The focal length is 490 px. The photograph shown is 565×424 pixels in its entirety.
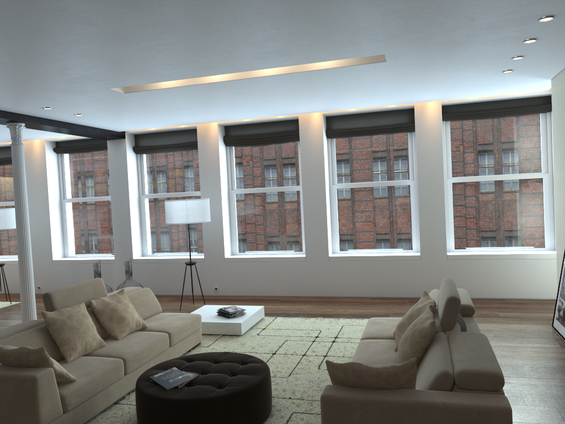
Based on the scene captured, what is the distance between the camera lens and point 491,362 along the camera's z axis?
9.33ft

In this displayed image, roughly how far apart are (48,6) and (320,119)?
17.3ft

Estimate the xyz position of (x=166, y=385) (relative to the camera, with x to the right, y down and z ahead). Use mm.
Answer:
(-855, 1274, 3603)

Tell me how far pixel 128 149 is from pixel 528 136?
22.3 ft

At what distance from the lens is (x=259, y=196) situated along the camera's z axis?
28.4ft

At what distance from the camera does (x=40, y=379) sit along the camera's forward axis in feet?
11.0

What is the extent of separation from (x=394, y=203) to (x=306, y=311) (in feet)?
7.63

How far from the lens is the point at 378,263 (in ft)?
25.6

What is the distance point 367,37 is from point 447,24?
63 cm

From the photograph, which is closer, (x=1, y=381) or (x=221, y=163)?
(x=1, y=381)

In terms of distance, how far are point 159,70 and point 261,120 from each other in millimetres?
3563

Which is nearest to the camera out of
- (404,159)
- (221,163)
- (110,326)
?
(110,326)

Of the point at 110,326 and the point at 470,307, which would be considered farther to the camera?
the point at 110,326

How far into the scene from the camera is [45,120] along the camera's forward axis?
7.07m

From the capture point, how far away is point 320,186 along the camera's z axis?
8.01 metres

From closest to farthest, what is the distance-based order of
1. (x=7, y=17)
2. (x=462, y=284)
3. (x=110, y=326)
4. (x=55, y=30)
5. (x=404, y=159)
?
(x=7, y=17) < (x=55, y=30) < (x=110, y=326) < (x=462, y=284) < (x=404, y=159)

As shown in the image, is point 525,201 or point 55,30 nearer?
point 55,30

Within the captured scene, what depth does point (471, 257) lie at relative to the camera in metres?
7.42

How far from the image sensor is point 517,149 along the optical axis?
7512 mm

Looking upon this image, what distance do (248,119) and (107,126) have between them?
2.32 m

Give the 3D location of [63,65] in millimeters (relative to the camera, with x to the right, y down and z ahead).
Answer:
(-1997, -1329, 4454)

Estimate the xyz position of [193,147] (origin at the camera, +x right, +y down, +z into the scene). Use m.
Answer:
(-1.61, -1.16, 8.85)

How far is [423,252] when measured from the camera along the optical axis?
761 centimetres
